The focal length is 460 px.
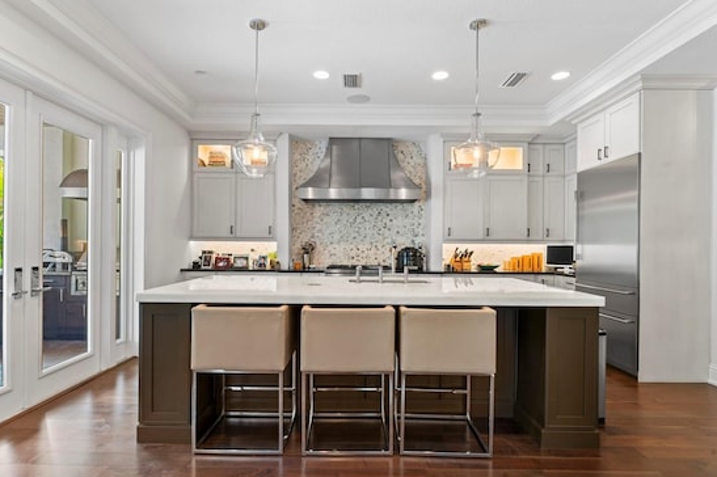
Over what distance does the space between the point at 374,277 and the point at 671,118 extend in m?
2.95

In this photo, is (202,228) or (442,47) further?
(202,228)

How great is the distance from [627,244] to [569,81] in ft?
5.71

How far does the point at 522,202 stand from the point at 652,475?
405 cm

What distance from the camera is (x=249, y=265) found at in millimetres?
6098

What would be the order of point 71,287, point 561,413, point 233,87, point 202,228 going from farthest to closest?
1. point 202,228
2. point 233,87
3. point 71,287
4. point 561,413

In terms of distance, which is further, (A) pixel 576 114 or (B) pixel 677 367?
(A) pixel 576 114

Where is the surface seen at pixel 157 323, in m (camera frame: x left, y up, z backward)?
(1.19, -0.50, -2.67)

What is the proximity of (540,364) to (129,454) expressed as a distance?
240cm

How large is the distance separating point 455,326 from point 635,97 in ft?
10.2

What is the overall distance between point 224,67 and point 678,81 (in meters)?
4.02

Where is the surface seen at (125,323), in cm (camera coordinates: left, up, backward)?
(237, -86, -458)

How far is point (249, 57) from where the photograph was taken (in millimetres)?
4043

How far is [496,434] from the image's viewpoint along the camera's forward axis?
9.29 ft

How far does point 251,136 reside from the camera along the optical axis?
11.0 ft

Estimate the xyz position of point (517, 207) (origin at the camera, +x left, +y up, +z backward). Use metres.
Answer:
(-2.06, 0.40, -5.98)

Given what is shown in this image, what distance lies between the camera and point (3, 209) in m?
2.96

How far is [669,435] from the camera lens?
9.36ft

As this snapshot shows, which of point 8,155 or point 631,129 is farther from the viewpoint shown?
point 631,129

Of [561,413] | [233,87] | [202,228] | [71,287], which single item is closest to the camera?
[561,413]

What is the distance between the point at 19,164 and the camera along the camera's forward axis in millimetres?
3047

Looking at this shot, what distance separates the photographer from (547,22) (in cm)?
342

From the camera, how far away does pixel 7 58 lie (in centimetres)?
268
